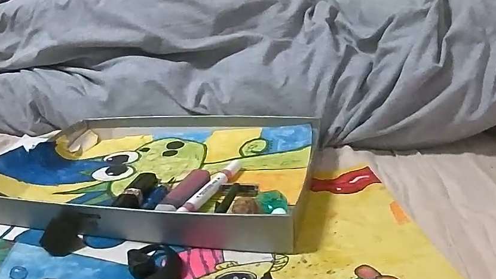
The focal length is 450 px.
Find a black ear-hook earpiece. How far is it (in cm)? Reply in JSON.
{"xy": [157, 277], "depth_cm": 32.5}
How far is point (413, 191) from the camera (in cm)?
42.4
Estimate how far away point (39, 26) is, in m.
0.72
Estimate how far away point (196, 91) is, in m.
0.61
